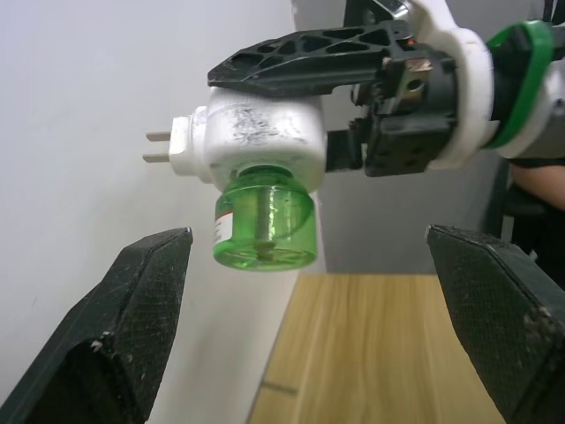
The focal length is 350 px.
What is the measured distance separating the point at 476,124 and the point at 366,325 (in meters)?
0.377

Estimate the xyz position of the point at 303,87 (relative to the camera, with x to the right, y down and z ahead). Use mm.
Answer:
(7, -42, 118)

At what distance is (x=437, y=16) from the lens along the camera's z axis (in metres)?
0.151

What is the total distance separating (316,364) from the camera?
1.373ft

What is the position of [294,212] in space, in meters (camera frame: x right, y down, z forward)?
(0.004, 0.000, 0.119)

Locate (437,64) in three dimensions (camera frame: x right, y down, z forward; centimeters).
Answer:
(5.8, -5.6, 13.1)

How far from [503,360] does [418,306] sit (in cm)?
44.5

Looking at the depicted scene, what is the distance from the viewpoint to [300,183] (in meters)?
0.130

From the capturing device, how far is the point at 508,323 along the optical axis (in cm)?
6.7

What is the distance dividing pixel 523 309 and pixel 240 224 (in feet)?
0.260

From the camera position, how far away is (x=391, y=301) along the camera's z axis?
1.620 ft

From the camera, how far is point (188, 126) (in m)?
0.130

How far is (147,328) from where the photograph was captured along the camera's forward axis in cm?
7.0

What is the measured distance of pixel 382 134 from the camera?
0.431ft

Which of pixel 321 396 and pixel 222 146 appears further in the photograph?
pixel 321 396

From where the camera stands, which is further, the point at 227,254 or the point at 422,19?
the point at 422,19

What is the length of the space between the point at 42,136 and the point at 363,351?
0.395 meters

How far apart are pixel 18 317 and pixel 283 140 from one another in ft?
0.450

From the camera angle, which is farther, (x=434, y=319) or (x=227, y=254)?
(x=434, y=319)

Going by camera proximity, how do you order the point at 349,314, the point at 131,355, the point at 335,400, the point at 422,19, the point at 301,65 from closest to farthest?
the point at 131,355, the point at 301,65, the point at 422,19, the point at 335,400, the point at 349,314

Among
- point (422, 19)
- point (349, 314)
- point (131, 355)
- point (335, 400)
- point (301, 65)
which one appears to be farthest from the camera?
point (349, 314)

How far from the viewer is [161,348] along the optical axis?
75mm

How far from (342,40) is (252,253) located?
8.1cm
